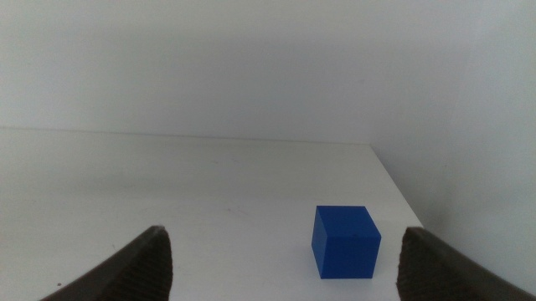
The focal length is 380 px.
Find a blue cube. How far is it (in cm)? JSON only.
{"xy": [347, 237], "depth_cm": 33.2}
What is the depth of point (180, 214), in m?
0.44
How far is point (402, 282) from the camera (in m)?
0.12
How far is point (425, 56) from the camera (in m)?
0.60
